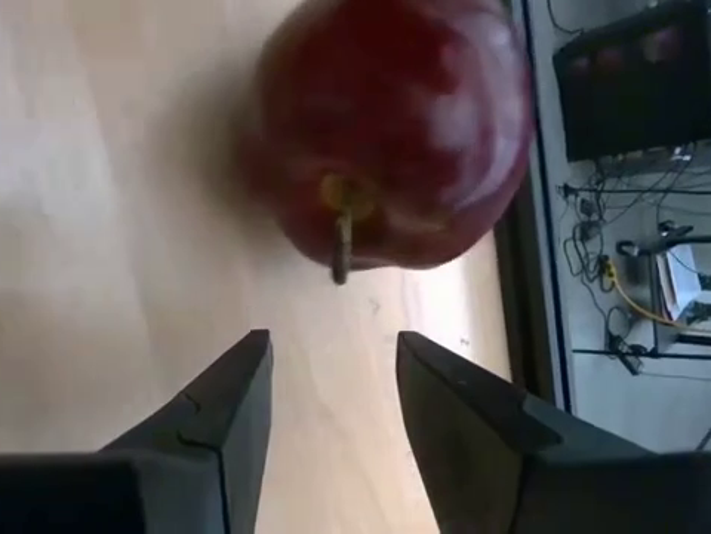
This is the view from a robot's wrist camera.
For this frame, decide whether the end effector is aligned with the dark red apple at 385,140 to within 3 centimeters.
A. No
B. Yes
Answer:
A.
